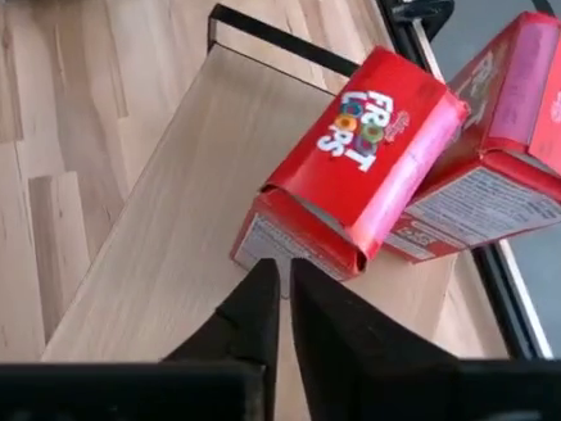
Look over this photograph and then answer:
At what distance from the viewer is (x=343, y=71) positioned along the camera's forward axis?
0.249 m

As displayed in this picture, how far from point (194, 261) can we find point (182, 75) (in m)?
0.264

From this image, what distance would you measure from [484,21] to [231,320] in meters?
2.029

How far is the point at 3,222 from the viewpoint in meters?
0.355

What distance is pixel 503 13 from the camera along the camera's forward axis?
5.837 ft

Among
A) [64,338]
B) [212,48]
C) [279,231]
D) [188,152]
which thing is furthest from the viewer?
[212,48]

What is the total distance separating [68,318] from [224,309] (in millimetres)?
179

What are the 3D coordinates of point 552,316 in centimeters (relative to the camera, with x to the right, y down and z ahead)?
(86.5, 33.8, 139.7)

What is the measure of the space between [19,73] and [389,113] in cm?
40.5

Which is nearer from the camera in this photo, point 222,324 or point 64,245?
point 222,324

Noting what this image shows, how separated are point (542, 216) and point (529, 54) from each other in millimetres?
60

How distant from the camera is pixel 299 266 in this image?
10.0 centimetres

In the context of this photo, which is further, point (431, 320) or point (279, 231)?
point (431, 320)

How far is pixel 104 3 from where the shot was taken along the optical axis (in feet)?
1.427

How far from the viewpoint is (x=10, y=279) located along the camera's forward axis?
344mm

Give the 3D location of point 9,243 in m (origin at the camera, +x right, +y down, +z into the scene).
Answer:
(-0.241, 0.029, 0.352)

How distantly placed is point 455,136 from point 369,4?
0.396 m

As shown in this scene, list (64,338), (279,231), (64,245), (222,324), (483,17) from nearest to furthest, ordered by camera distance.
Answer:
(222,324) → (279,231) → (64,338) → (64,245) → (483,17)

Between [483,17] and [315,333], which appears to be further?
[483,17]

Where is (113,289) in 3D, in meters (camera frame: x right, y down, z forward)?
(-0.092, 0.044, 0.224)

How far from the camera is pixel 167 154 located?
0.251 meters

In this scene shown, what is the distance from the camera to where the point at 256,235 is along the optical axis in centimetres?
17.0

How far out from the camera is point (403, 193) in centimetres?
13.6
